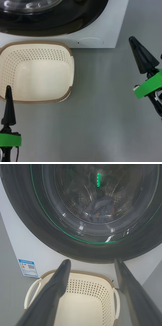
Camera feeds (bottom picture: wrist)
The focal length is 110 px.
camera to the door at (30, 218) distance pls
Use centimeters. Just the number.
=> 33.2
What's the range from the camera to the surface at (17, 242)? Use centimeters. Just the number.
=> 43.4
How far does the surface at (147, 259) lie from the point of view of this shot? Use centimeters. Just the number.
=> 39.7
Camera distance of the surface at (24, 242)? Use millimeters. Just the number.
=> 429
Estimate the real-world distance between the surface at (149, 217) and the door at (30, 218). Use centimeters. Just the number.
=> 33.5
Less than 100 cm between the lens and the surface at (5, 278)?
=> Yep
